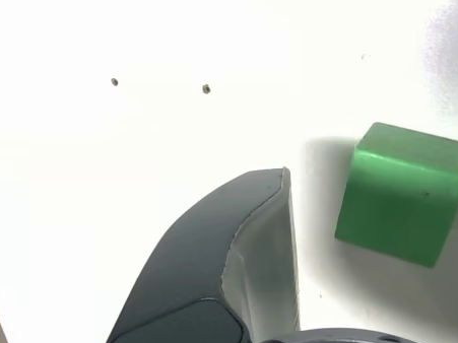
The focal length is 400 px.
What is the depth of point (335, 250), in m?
0.211
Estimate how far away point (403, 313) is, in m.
0.212
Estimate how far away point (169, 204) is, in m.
0.241
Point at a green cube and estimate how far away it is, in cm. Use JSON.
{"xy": [409, 176], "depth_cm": 13.8}
